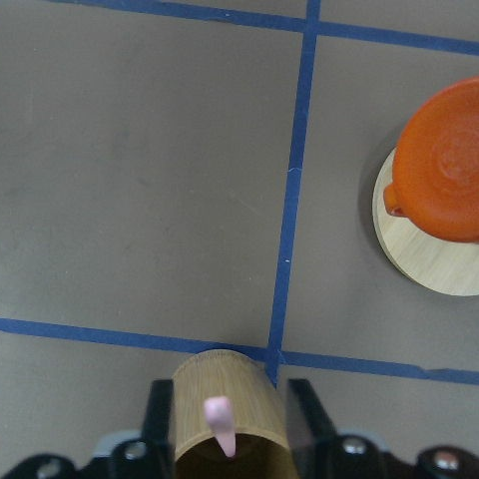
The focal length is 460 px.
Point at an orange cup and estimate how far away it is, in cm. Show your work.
Position in the image: (451, 187)
Edge pixels: (448, 87), (448, 239)
Span in pixels = 239 - 87 = 152 px
True span ~ 6.2 cm
Depth = focal length * true span / span in pixels = 460 * 6.2 / 152 = 18.8 cm
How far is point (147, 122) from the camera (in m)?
0.330
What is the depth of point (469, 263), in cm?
32.3
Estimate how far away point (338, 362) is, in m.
0.337
